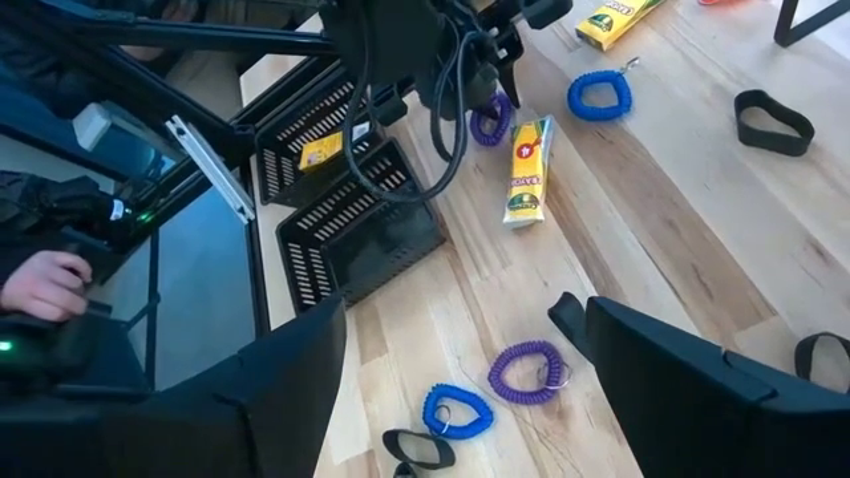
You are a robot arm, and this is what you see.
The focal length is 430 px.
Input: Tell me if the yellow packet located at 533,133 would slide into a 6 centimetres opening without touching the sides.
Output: yes
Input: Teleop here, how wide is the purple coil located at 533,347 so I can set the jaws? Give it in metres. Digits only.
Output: 0.05
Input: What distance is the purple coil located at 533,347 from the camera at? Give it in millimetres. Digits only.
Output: 321
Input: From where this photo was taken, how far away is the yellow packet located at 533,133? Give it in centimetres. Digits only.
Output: 37
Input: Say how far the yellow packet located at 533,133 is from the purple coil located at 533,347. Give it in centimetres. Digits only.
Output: 18
